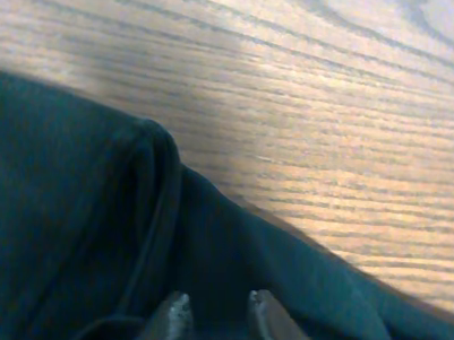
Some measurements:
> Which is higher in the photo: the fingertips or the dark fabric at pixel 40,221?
The dark fabric at pixel 40,221 is higher in the photo.
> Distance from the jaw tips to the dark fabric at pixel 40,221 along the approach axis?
It's 39 mm.
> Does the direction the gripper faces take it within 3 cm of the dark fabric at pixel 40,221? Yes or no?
no
